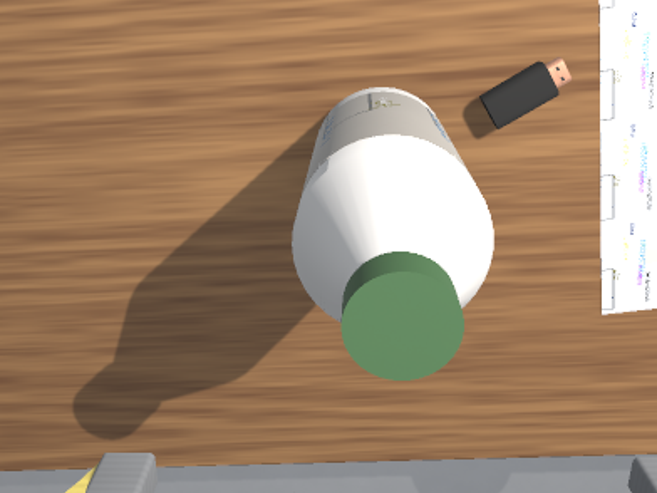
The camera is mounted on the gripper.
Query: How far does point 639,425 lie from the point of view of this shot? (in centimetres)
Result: 38.4cm.
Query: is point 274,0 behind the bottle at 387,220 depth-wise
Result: Yep.
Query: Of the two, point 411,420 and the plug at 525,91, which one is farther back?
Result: Point 411,420.
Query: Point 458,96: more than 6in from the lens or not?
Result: Yep.
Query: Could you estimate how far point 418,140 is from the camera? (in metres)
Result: 0.219m.
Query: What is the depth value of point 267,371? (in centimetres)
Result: 38.1cm.
